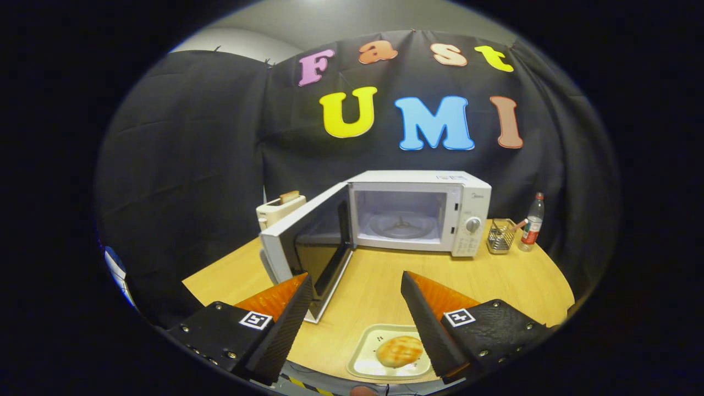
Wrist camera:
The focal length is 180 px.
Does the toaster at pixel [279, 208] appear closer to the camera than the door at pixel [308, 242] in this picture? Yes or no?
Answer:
no
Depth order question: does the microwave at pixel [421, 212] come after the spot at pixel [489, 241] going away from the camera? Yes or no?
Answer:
yes
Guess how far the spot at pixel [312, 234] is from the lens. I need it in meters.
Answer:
0.277 meters
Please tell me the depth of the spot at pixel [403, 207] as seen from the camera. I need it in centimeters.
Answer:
71.1 centimeters
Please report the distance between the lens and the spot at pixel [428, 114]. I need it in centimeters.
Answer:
67.8 centimeters
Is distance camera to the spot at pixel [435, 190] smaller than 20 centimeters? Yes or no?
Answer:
no
